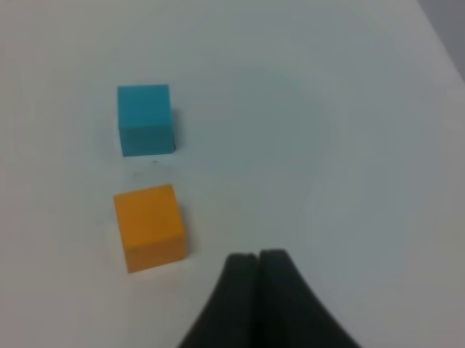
The blue cube at (145, 119) sits 12.0 in from the gripper's fingertips.
The orange cube at (150, 227) sits 9.5 in from the gripper's fingertips.
